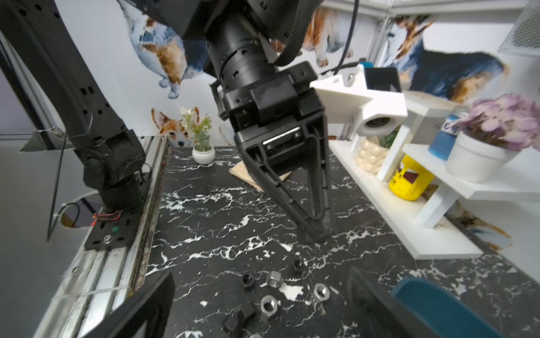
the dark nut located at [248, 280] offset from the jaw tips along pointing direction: 134 mm.
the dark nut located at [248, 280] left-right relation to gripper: Left.
